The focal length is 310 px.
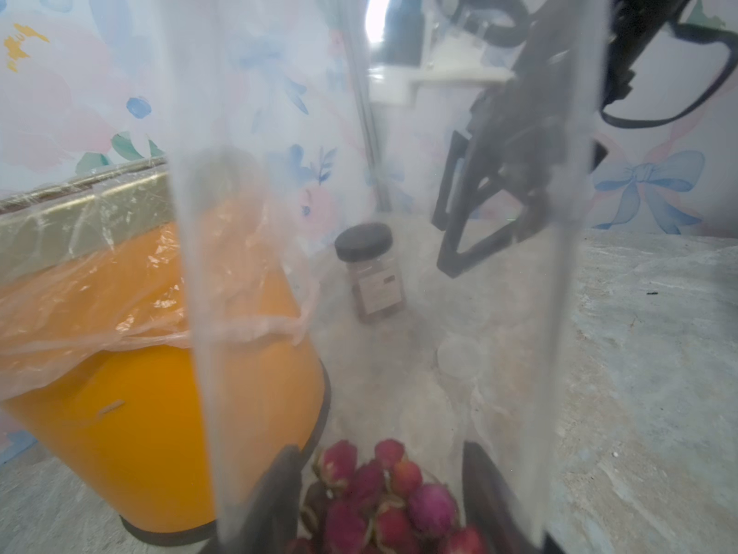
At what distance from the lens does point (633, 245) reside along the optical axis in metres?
0.473

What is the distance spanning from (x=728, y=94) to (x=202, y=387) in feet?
2.348

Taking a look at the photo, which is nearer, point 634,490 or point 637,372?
point 634,490

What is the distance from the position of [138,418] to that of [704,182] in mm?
770

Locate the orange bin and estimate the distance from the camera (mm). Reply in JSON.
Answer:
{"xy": [136, 408], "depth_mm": 208}

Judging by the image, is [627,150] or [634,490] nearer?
[634,490]

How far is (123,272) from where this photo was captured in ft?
0.576

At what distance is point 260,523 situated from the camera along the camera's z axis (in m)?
0.064

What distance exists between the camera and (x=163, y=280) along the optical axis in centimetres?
18.9

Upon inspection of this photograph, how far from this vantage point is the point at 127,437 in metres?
0.214

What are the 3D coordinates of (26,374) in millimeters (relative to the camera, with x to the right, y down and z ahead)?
(-173, 46, 163)

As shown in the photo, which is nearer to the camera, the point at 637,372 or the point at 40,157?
the point at 637,372

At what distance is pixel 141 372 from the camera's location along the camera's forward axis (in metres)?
0.201

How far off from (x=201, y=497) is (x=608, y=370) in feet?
1.308

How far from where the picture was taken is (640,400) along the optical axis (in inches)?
10.97

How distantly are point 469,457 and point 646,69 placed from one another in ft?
2.064

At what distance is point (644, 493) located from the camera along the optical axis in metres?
0.222

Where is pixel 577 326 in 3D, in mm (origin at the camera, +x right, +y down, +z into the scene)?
(256, 57, 367)

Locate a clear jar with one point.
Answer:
(375, 288)
